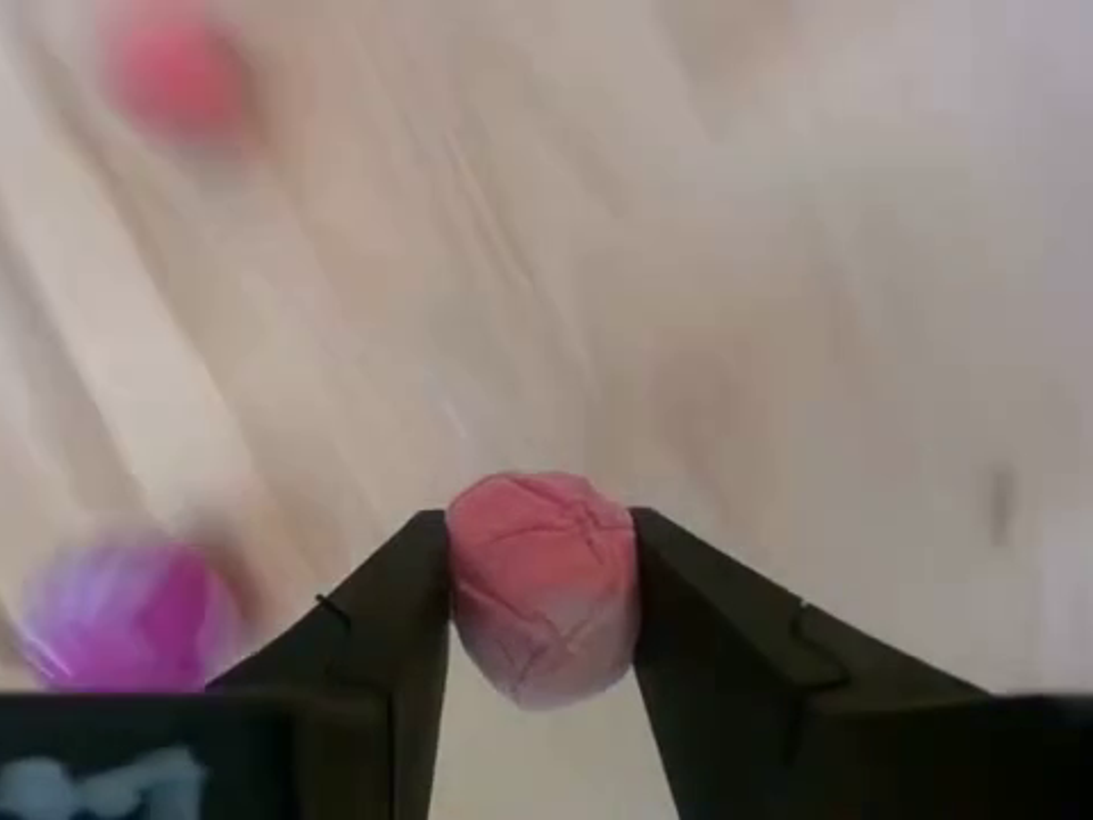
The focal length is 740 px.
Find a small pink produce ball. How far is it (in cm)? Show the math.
Position in the image: (543, 538)
Endpoints: (537, 474), (552, 703)
Apparent size = sqrt((552 - 537)**2 + (703 - 474)**2) = 229 px
True size ~ 3.2 cm
Distance from the camera = focal length * true size / apparent size = 740 * 3.2 / 229 = 10.3 cm
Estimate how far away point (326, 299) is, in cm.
18.2
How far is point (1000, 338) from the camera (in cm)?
12.6
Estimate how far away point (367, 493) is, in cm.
18.8
